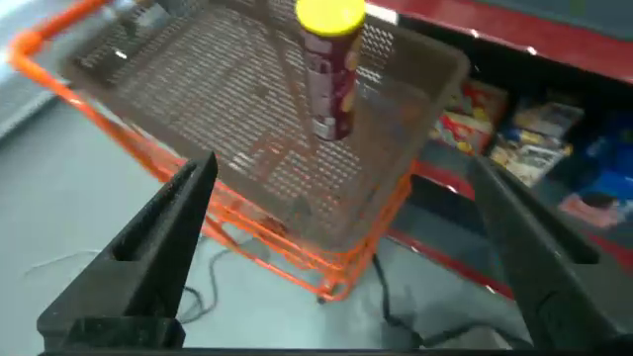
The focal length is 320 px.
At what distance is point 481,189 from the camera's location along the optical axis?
115mm

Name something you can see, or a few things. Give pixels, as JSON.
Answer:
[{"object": "chips can", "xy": [331, 73]}]
